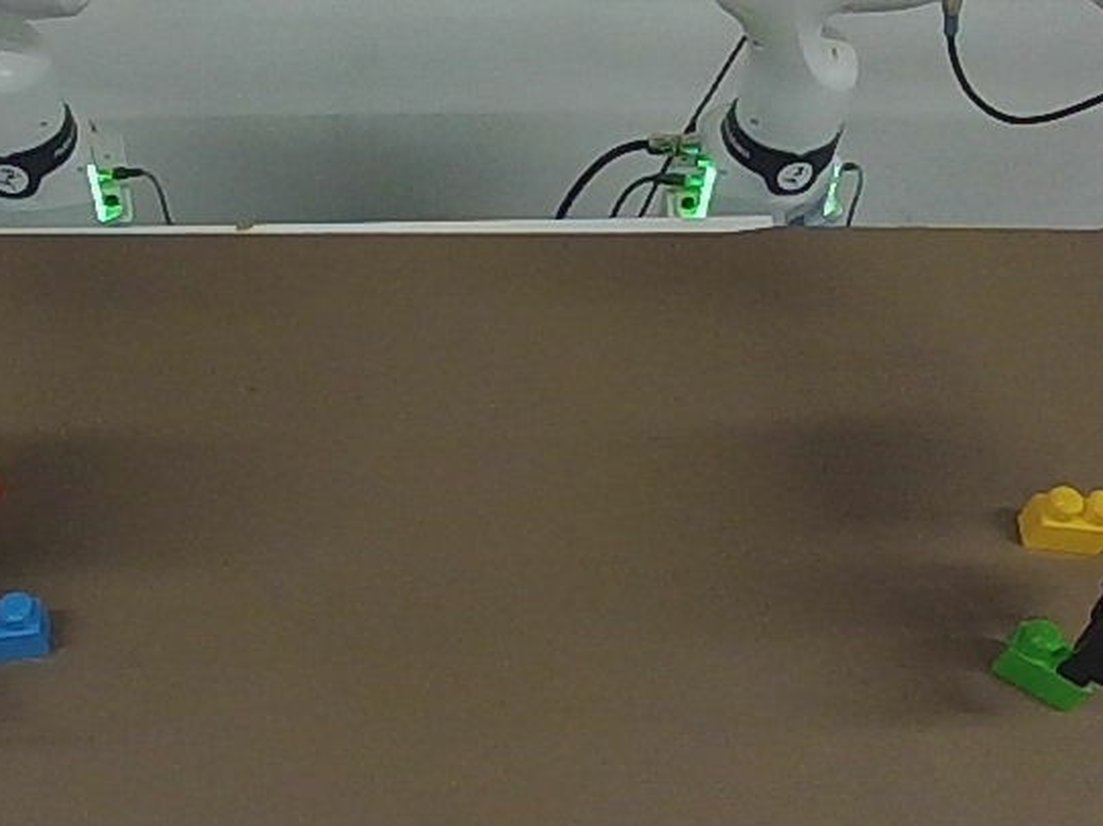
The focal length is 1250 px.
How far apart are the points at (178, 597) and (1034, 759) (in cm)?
66.5
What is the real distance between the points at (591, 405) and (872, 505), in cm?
25.4
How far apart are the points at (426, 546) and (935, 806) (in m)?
0.430
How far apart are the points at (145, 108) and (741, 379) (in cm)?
110.7
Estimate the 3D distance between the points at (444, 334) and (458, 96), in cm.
84.3
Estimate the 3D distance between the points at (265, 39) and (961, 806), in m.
1.365
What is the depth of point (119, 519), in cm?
104.4
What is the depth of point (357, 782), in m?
0.916
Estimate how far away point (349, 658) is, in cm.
97.2
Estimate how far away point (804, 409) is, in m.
1.123
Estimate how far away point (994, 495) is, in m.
1.071
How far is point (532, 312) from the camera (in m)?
1.190
